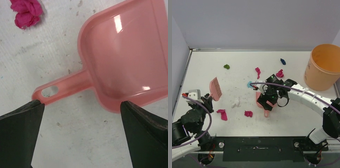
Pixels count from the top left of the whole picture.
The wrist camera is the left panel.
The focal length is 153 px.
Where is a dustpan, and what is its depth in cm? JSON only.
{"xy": [129, 52], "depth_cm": 21.6}
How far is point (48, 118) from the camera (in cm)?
26.3
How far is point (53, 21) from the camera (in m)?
0.208
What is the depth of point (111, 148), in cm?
27.8
